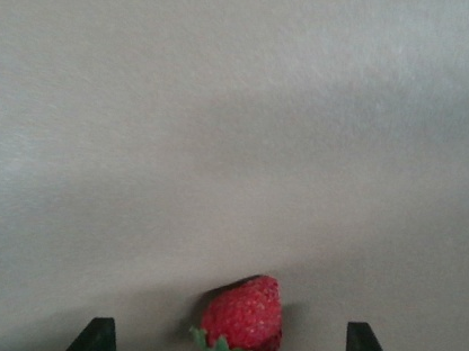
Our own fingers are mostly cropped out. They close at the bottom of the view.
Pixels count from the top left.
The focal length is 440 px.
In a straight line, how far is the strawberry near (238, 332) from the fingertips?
1.8 cm.

